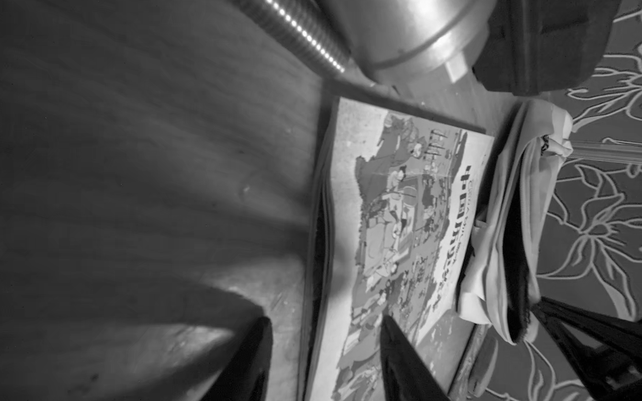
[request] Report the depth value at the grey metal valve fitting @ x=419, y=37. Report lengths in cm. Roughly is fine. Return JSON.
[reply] {"answer_cm": 7}
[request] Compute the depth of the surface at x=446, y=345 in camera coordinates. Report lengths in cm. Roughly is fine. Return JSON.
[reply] {"answer_cm": 34}
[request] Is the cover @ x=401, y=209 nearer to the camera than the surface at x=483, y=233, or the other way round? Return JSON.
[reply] {"answer": "cover @ x=401, y=209"}
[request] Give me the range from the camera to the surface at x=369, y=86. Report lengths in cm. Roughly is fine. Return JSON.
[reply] {"answer_cm": 10}
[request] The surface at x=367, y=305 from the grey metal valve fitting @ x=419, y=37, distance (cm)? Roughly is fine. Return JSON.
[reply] {"answer_cm": 12}
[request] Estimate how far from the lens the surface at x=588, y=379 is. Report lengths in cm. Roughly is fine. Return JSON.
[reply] {"answer_cm": 22}
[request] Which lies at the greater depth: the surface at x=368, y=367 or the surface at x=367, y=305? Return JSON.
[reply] {"answer": "surface at x=368, y=367"}
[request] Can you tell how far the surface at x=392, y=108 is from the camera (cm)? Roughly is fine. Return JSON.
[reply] {"answer_cm": 12}
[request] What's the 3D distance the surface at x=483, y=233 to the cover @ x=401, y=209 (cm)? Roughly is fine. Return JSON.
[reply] {"answer_cm": 19}
